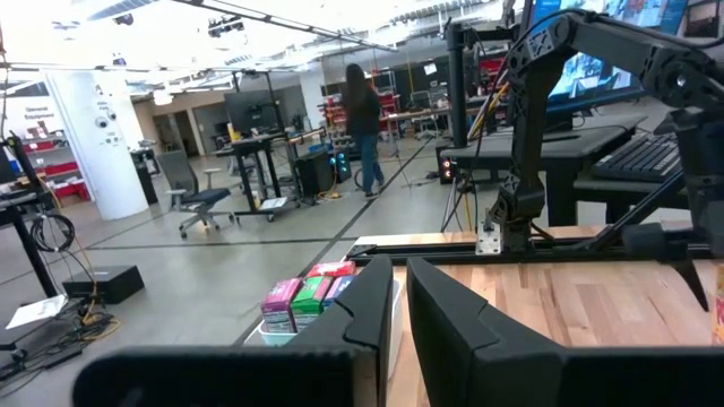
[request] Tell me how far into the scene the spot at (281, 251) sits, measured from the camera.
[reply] 275.4 centimetres
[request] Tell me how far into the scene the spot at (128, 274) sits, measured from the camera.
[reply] 254.7 centimetres
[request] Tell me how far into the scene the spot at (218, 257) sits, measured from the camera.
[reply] 290.1 centimetres
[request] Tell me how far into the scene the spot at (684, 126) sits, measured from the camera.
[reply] 35.6 centimetres
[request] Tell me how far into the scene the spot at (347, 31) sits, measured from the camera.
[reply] 475.5 centimetres
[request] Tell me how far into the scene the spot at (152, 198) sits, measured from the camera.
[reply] 474.8 centimetres
